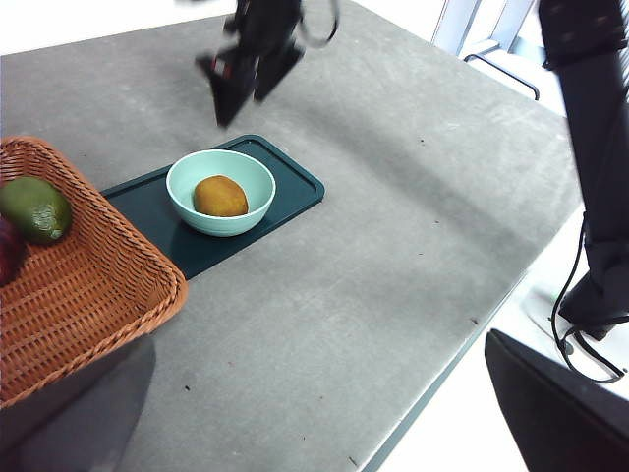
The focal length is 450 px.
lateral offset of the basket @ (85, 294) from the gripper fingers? 9.0 inches left
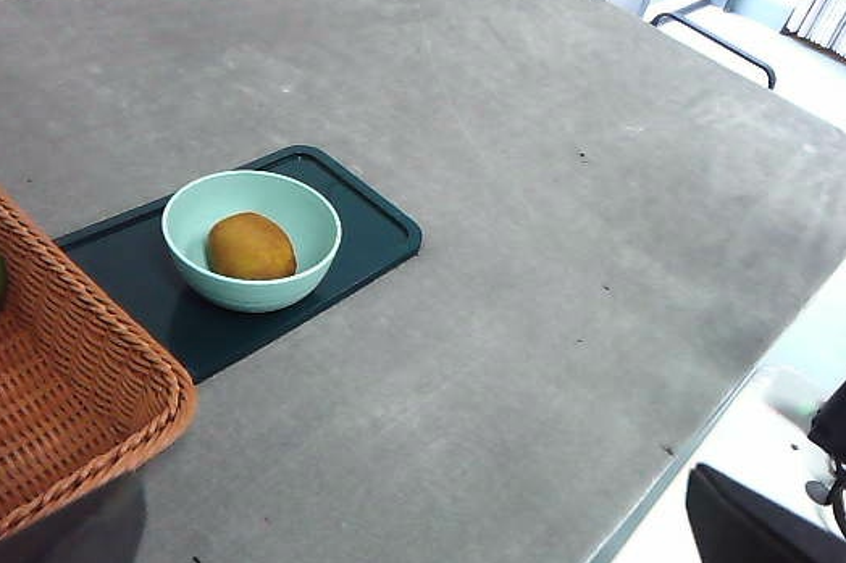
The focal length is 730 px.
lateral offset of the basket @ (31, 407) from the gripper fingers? 9.0 inches left
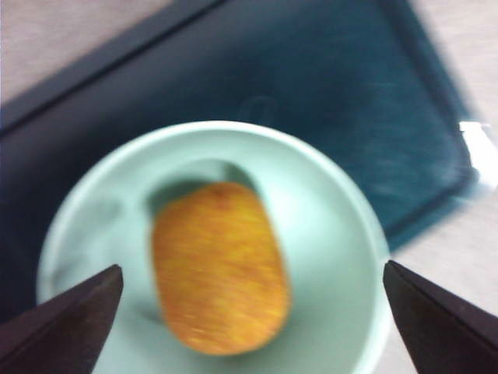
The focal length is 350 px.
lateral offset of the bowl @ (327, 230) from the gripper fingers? 1.2 inches right
